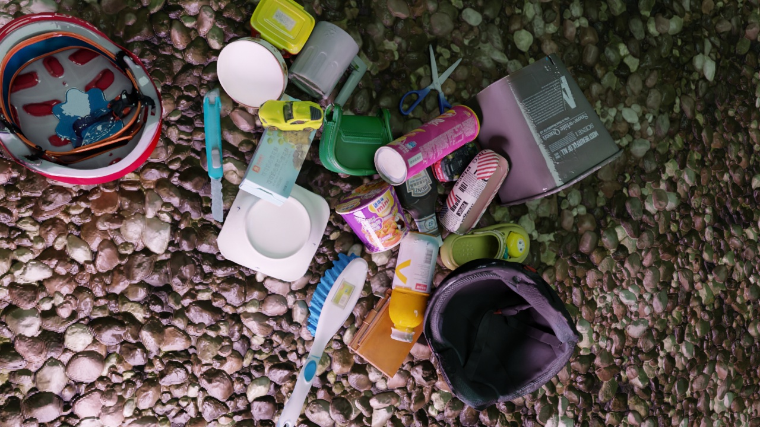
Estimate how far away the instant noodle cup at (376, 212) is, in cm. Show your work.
Edges: (355, 188), (399, 243)
Actual span across the view ≈ 12.1 cm
Apparent span = √((399 - 355)² + (243 - 188)²) = 70 px
Focal length ≈ 540 px
Distance = focal length × actual span / apparent span = 540 × 12.1 / 70 = 93.3 cm
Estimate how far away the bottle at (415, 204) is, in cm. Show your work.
Edges: (410, 177), (440, 236)
Actual span across the view ≈ 12.1 cm
Apparent span = √((440 - 410)² + (236 - 177)²) = 66 px
Distance = focal length × actual span / apparent span = 540 × 12.1 / 66 = 99.0 cm
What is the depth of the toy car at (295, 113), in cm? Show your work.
Edges: (258, 114), (323, 117)
Actual span across the view ≈ 10.4 cm
Apparent span = √((323 - 258)² + (117 - 114)²) = 65 px
Distance = focal length × actual span / apparent span = 540 × 10.4 / 65 = 86.4 cm
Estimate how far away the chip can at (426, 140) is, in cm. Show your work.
Edges: (377, 172), (477, 116)
Actual span across the view ≈ 19.9 cm
Apparent span = √((477 - 377)² + (172 - 116)²) = 115 px
Distance = focal length × actual span / apparent span = 540 × 19.9 / 115 = 93.4 cm
